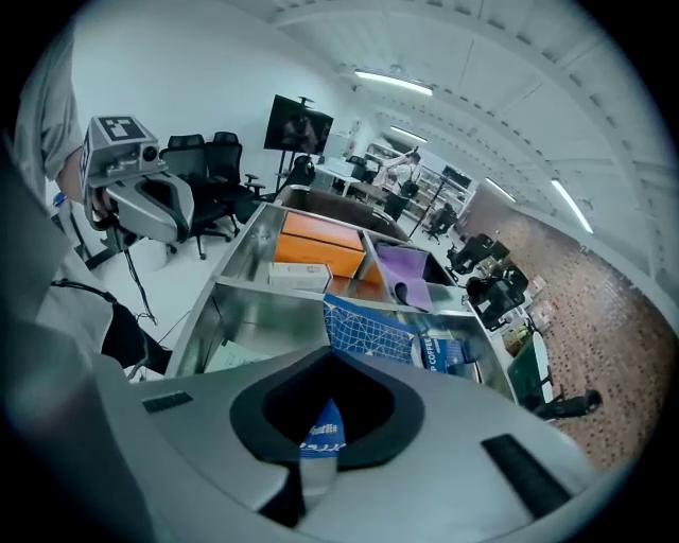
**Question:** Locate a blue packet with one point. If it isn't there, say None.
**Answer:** (367, 329)

